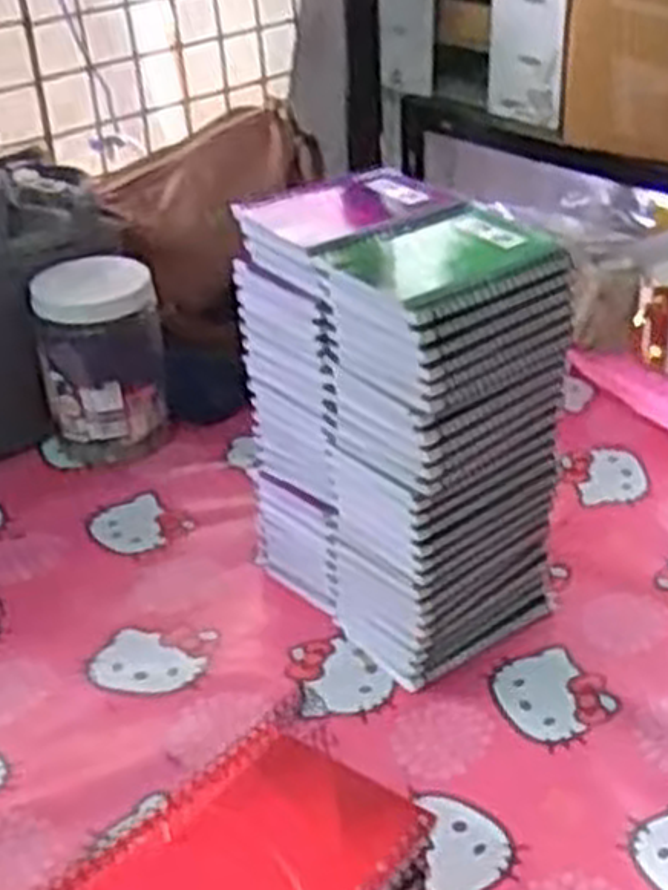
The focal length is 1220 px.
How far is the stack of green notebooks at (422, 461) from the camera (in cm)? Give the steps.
Edges: (409, 177), (409, 690)
Actual size ≈ 35.4 cm
Apparent size = 690 - 177 = 513 px
Distance from the camera = focal length · actual size / apparent size = 1220 · 35.4 / 513 = 84.2 cm
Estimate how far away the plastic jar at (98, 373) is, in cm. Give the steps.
Edges: (83, 257), (118, 462)
Actual size ≈ 18.0 cm
Apparent size = √((118 - 83)² + (462 - 257)²) = 208 px
Distance from the camera = focal length · actual size / apparent size = 1220 · 18.0 / 208 = 105.6 cm
